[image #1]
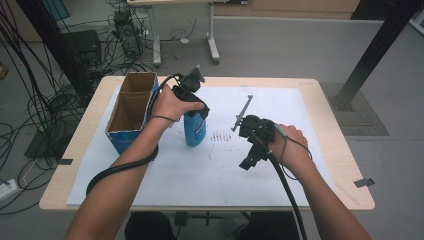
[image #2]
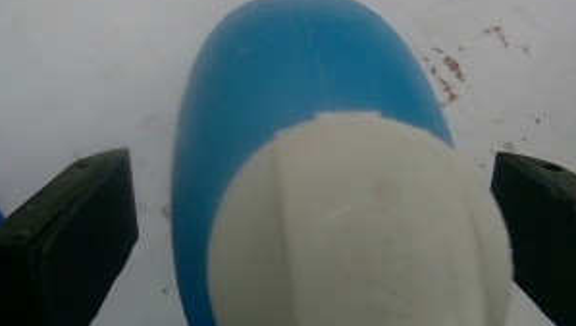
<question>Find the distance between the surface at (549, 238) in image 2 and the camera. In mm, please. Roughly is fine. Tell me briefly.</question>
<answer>Depth: 78 mm.</answer>
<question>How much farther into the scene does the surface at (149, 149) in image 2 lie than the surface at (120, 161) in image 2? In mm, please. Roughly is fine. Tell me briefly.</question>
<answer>It's 138 mm deeper.</answer>
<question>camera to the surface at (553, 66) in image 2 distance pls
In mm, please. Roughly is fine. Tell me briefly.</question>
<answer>The depth is 244 mm.</answer>
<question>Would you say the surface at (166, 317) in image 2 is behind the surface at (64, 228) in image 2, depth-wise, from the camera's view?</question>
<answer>Yes</answer>
